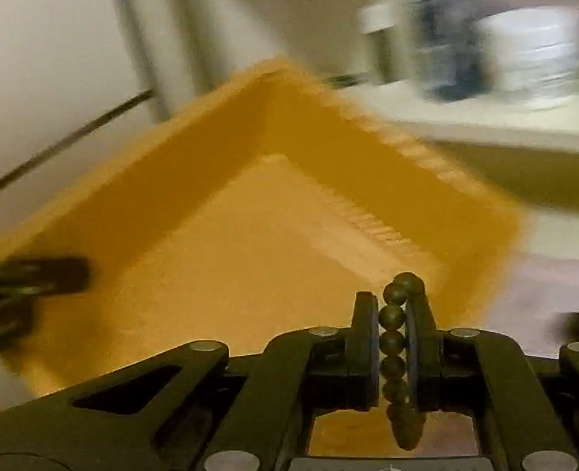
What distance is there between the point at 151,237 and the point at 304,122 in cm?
12.9

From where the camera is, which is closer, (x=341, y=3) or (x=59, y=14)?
(x=341, y=3)

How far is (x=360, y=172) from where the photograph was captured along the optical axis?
1.185 ft

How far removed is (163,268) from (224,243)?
4.2 centimetres

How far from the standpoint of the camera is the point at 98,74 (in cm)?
56.4

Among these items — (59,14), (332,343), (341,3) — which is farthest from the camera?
(59,14)

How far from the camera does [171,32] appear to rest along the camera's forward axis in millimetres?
557

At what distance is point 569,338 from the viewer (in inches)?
10.50

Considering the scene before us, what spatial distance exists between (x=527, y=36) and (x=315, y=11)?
0.232 metres

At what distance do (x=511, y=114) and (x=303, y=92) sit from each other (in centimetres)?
13.7

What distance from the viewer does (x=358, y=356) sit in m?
0.093

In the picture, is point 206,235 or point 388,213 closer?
point 206,235

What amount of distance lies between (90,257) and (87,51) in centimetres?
36.2

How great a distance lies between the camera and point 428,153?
1.108ft

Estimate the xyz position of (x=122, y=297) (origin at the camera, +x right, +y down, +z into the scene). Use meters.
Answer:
(-0.094, 0.035, 0.292)

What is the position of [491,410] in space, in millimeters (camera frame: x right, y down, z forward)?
(27, 25, 68)

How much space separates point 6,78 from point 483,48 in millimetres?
454

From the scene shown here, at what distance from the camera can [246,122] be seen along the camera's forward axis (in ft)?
1.145

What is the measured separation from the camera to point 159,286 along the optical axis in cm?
30.4

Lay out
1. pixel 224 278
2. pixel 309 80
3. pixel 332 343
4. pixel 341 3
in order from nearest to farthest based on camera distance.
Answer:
pixel 332 343 → pixel 224 278 → pixel 309 80 → pixel 341 3

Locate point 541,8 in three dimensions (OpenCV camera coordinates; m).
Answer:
(0.170, -0.155, 0.319)

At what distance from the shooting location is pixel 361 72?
0.448 meters
